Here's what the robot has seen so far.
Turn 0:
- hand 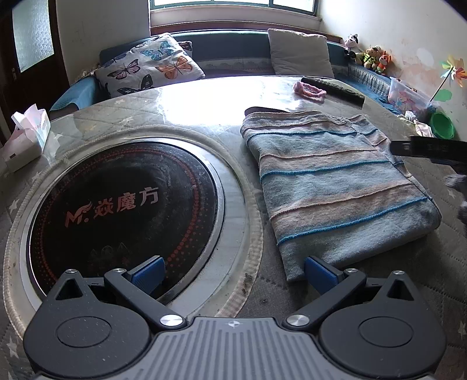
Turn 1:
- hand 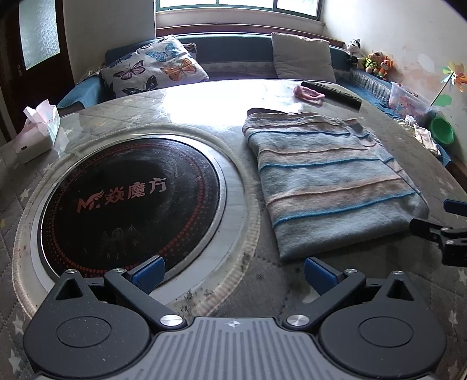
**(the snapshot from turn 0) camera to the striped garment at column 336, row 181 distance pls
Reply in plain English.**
It's 19.2 cm away.

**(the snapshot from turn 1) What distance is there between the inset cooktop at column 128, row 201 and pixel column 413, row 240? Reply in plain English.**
~32.4 cm

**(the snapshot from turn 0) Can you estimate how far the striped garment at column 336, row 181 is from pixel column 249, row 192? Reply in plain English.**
8.4 cm

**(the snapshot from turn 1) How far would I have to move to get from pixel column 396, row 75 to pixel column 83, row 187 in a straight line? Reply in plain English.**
It comes to 236.1 cm.

